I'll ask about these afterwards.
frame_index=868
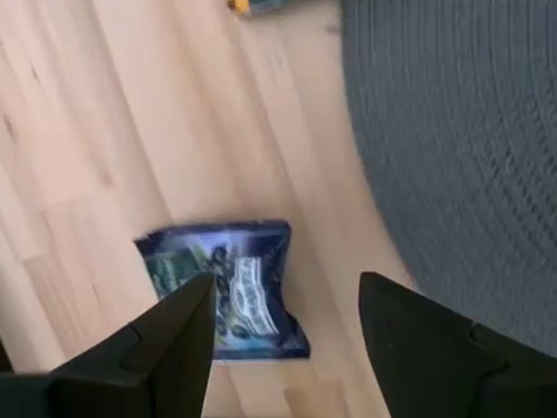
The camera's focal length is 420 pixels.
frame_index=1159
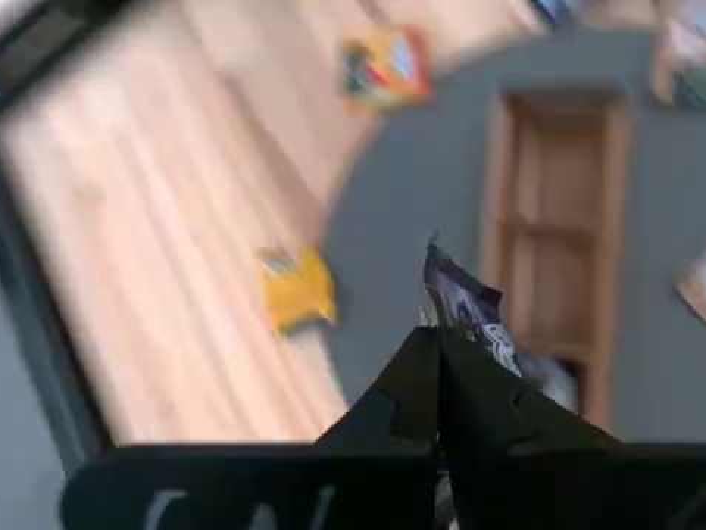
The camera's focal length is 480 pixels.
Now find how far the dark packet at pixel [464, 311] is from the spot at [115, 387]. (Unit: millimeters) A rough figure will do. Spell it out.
Four hundred twenty-four millimetres
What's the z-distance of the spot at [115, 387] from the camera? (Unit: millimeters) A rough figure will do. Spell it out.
Four hundred fifty millimetres
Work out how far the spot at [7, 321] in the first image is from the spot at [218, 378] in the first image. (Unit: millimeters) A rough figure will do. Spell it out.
One hundred twenty-seven millimetres
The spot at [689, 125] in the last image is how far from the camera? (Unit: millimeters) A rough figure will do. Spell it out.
Three hundred four millimetres
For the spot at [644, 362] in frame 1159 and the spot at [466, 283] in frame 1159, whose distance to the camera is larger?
The spot at [644, 362] in frame 1159
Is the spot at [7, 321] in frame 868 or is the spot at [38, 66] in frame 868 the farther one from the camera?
The spot at [7, 321] in frame 868
